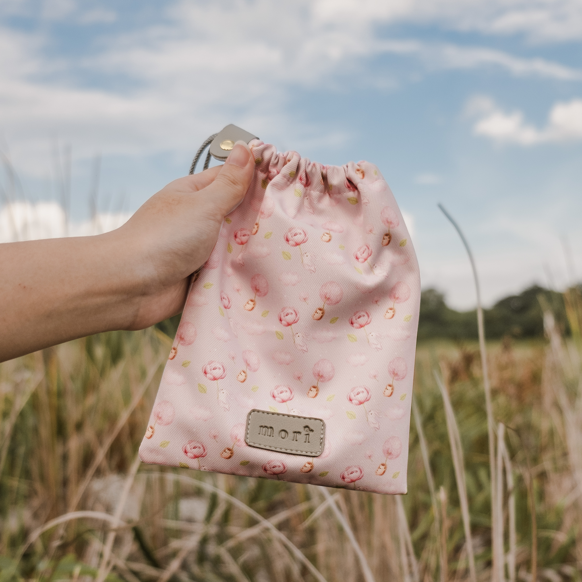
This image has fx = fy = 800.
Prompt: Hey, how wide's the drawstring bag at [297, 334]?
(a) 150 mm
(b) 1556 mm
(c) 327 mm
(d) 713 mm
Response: (a)

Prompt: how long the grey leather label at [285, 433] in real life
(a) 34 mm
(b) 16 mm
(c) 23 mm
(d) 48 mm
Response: (d)

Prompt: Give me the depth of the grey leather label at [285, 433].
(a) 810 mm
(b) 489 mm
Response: (b)

